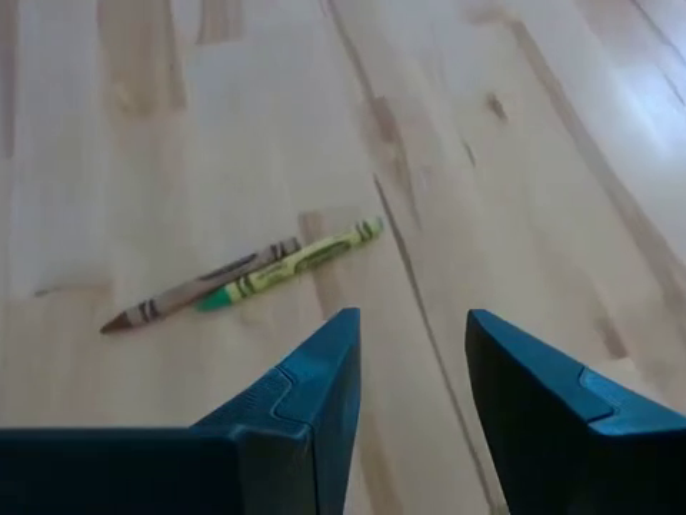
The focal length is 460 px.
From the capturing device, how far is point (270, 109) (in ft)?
0.867

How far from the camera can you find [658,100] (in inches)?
10.72

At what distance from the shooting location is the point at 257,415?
62 millimetres

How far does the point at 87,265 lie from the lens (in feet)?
0.730

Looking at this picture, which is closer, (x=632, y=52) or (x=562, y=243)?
(x=562, y=243)

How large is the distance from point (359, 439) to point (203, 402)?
0.065m

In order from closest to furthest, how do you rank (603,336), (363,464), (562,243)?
(363,464)
(603,336)
(562,243)

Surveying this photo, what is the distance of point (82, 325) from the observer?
210mm

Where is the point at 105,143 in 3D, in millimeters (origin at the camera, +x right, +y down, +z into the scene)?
(-123, -59, 253)

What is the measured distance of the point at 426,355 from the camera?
0.205m

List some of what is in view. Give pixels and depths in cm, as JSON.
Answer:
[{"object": "green-yellow crayon", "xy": [295, 265], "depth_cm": 22.2}, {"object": "brown crayon", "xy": [180, 298], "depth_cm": 21.6}]

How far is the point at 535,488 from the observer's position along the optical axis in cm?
7.2

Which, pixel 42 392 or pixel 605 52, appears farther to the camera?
pixel 605 52

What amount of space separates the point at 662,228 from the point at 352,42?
0.208 metres

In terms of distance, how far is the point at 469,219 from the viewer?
0.235 m

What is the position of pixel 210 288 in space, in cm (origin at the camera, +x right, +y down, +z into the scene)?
(-5.9, 1.4, 21.8)

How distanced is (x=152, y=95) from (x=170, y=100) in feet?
0.038

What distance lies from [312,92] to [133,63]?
0.341 feet
